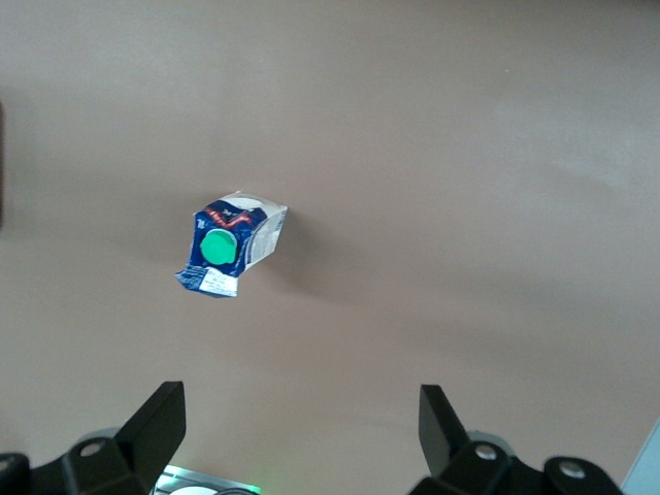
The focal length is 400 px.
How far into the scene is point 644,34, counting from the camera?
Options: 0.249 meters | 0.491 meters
0.491 meters
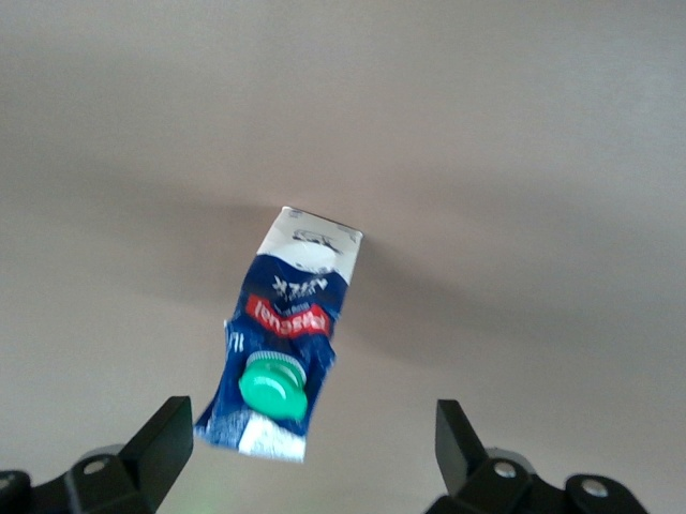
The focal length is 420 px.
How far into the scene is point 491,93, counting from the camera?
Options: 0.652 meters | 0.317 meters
0.317 meters
